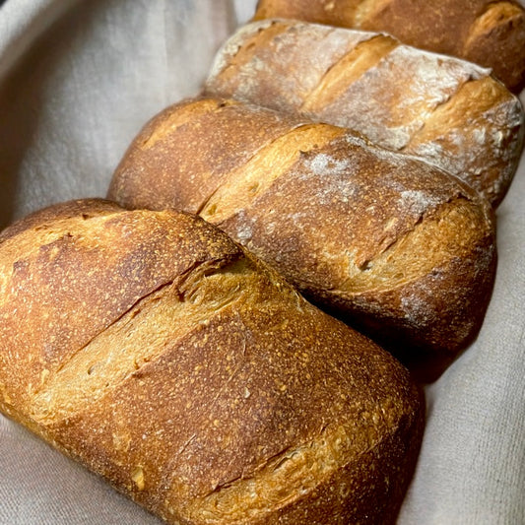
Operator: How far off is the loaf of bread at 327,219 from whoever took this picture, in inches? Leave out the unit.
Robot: 19.2
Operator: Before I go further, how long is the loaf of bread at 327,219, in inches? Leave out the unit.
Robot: 8.3
